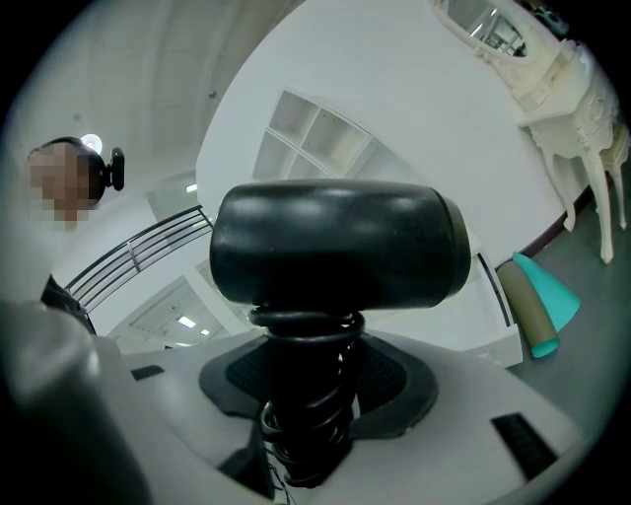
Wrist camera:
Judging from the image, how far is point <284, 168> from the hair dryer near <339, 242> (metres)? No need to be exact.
around 1.33 m

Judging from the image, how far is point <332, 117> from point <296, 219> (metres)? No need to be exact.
around 1.02 m

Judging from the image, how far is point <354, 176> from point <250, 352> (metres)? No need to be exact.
around 1.02 m

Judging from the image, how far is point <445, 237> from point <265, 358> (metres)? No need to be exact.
around 0.12 m

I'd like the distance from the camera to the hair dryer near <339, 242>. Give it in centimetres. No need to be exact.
around 7 cm

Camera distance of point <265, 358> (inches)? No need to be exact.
around 3 in

